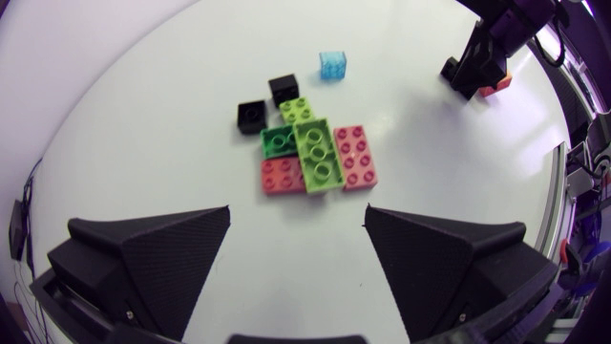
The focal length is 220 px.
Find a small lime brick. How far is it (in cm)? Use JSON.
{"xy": [297, 109], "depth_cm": 22.8}
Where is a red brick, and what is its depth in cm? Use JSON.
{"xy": [283, 176], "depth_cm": 20.0}
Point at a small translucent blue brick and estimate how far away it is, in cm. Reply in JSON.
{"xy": [332, 65], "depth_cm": 24.6}
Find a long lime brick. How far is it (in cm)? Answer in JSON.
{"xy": [318, 156], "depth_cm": 18.8}
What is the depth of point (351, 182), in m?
0.190
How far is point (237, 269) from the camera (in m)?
0.185
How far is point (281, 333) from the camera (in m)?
0.155
